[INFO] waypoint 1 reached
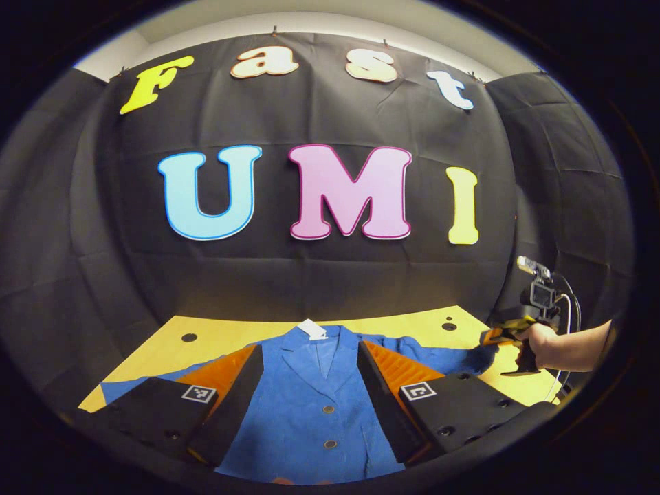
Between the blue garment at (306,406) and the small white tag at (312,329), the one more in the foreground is the blue garment.
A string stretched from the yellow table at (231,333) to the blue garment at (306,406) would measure 40 cm.
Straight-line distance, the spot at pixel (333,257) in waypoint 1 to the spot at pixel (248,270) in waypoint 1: 27 cm.
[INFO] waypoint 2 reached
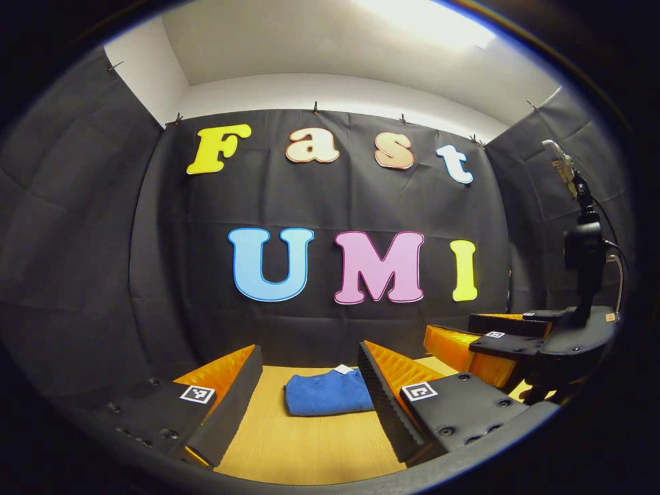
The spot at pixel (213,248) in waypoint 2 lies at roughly 79 cm from the camera.
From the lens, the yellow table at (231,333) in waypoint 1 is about 60 cm away.
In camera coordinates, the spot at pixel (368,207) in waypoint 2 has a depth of 85 cm.
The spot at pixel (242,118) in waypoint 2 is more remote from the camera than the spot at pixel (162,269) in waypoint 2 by 15 cm.
